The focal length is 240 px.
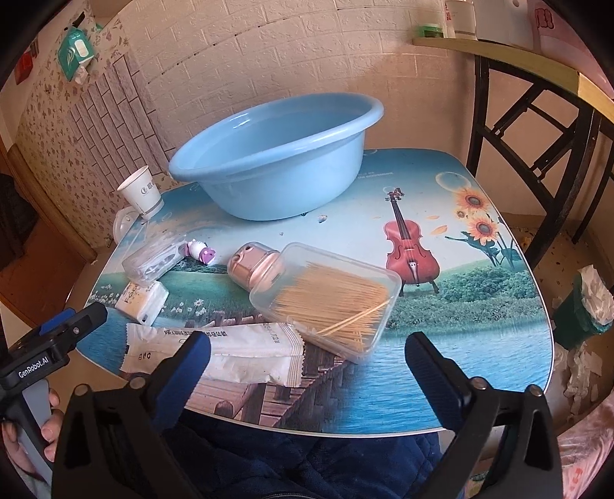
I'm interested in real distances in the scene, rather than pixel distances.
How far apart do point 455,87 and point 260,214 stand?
0.726 metres

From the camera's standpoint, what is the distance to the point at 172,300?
0.703ft

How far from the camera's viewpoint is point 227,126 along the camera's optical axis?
0.321m

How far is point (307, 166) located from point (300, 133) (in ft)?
0.638

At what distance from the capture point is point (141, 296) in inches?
7.72

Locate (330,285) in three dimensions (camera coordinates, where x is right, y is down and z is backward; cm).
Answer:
(1.7, 2.6, -17.2)

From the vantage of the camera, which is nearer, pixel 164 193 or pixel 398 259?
pixel 398 259

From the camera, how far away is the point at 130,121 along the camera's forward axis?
67.5 cm

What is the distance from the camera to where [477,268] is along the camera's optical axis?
0.541ft

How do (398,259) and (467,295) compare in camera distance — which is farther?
(398,259)

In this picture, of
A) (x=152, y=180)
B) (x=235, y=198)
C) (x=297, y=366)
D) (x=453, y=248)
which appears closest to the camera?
(x=297, y=366)

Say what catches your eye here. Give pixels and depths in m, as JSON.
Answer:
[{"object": "counter", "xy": [480, 307], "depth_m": 0.141}]

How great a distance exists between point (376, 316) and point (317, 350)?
0.154 feet

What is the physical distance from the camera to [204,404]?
0.136 m

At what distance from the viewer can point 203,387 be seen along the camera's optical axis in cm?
14.6

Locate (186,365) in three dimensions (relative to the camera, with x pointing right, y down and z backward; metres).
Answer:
(-0.049, 0.046, -0.077)

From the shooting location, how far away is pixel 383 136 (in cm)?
68.4

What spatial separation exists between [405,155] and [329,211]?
170 millimetres
